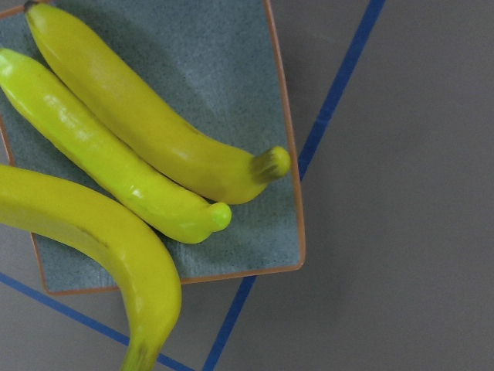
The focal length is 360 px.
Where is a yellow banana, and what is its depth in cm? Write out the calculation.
Pixel: (50, 206)
Opposite edges: (30, 170), (167, 336)
Span in pixels = √((167 - 30)² + (336 - 170)²) = 215 px
Real span ≈ 14.6 cm
Depth = focal length × real span / span in pixels = 360 × 14.6 / 215 = 24.4 cm
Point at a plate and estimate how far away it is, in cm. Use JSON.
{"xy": [206, 54], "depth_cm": 23.9}
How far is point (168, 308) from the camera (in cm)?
22.9
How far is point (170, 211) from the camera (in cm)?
23.7
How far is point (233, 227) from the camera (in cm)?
26.2
